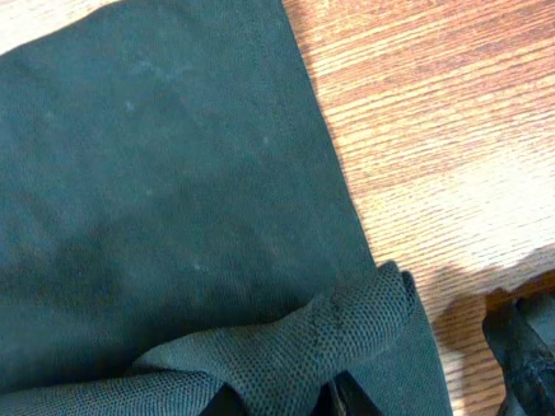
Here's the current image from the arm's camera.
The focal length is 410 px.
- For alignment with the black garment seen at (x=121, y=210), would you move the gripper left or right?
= left
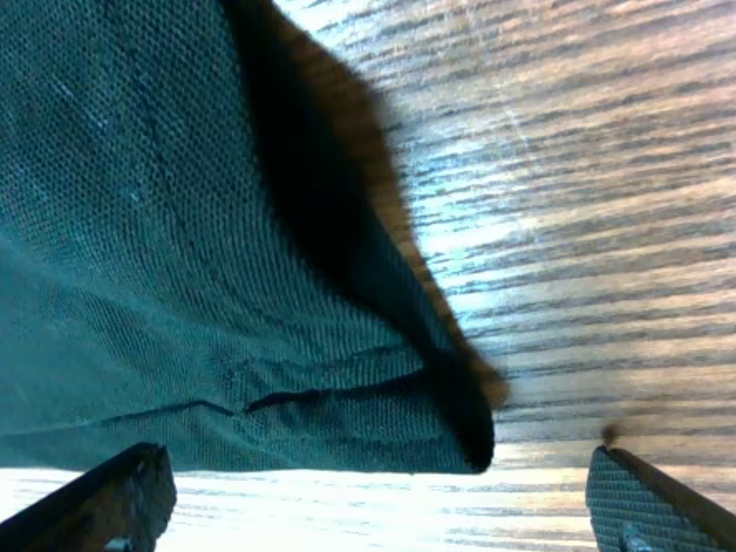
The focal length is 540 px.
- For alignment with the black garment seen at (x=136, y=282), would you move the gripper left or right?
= left
